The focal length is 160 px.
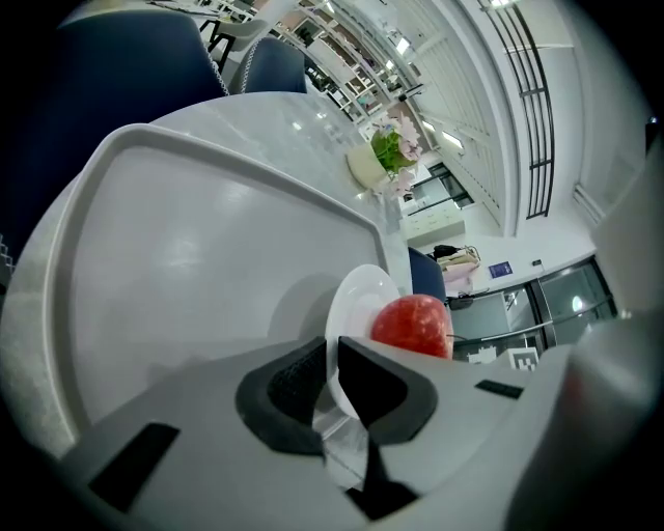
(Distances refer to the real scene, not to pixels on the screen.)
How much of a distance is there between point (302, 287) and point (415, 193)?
6.34 meters

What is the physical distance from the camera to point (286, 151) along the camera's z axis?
0.21 metres

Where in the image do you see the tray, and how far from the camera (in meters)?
(206, 240), 0.097 meters

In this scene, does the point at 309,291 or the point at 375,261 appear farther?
the point at 375,261

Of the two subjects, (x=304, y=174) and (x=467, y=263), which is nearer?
(x=304, y=174)

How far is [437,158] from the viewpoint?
5024 millimetres

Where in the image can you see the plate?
(357,302)

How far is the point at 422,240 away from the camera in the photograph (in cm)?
373.3

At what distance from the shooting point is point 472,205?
11.057 feet

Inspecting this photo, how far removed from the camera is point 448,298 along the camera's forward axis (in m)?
2.44

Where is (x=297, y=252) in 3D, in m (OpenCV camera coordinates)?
(-0.036, -0.012, 0.161)

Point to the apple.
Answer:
(412, 324)

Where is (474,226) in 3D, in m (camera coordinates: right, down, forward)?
(3.622, -0.938, 3.107)

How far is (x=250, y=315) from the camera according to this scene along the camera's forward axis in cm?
11.0

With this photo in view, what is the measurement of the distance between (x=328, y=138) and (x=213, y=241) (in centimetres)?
40.7

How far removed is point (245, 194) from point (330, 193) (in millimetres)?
175

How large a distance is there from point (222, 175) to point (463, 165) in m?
6.33

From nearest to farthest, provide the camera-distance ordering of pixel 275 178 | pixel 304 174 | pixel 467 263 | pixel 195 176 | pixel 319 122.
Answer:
pixel 195 176 → pixel 275 178 → pixel 304 174 → pixel 319 122 → pixel 467 263

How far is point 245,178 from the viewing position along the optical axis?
0.428ft

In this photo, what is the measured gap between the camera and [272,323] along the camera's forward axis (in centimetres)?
12.1
